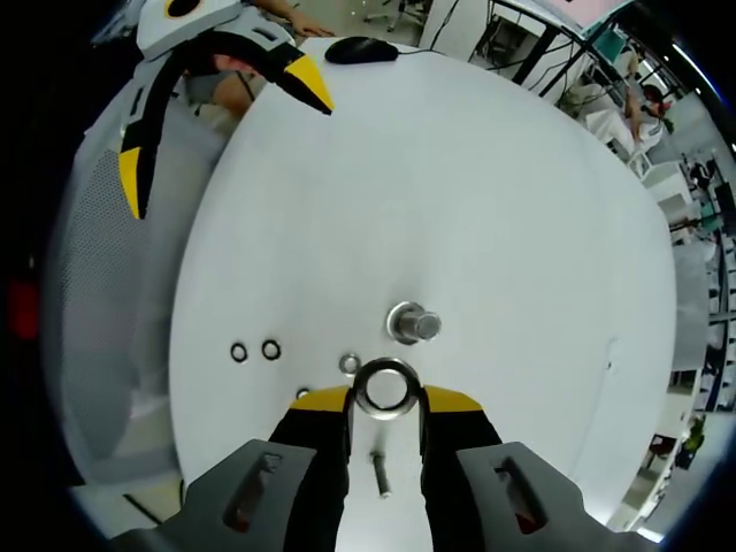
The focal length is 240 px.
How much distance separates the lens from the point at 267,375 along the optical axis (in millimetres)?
191

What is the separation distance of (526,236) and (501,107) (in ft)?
0.718

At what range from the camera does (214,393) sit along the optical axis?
181 millimetres

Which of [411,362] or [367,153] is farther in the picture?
[367,153]

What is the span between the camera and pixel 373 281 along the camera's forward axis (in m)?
0.211

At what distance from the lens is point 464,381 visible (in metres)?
0.207

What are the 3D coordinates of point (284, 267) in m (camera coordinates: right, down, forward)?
(-0.081, -0.012, 0.205)

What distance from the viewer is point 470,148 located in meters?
0.244

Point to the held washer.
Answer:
[385,363]

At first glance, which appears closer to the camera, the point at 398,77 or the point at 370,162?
the point at 370,162

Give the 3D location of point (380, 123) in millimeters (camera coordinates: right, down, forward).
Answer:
(4, -178, 237)

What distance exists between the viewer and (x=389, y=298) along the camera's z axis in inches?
8.29

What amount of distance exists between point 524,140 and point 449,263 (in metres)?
0.239

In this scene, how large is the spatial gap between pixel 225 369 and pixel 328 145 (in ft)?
0.810

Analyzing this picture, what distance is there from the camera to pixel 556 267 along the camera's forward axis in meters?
0.236

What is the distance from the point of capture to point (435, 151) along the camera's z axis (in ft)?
0.780

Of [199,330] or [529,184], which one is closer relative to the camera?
[199,330]

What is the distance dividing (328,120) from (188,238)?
0.671 feet
